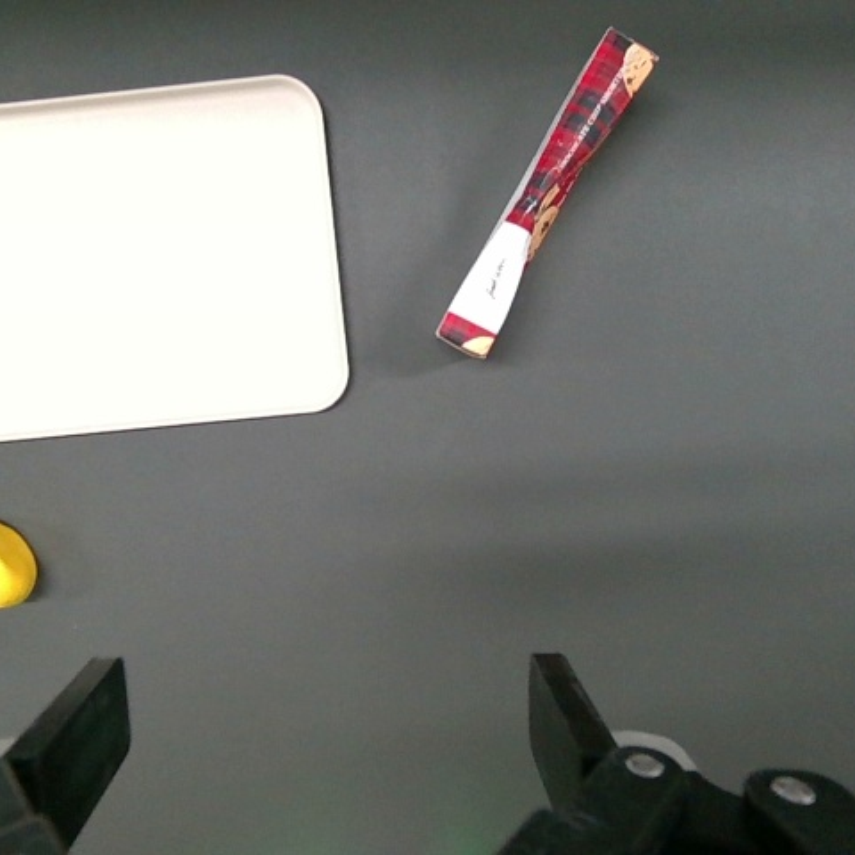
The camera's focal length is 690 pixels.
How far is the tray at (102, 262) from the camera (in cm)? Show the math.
Physical size: about 27.1 cm
Opposite edges: (82, 97), (116, 428)
Size in the image = sqrt((116 - 82)^2 + (428 - 97)^2) = 333 px
Depth = focal length * physical size / size in the image = 690 * 27.1 / 333 = 56.2 cm
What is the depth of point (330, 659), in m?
0.64
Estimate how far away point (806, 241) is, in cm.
56.1
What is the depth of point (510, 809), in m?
0.66
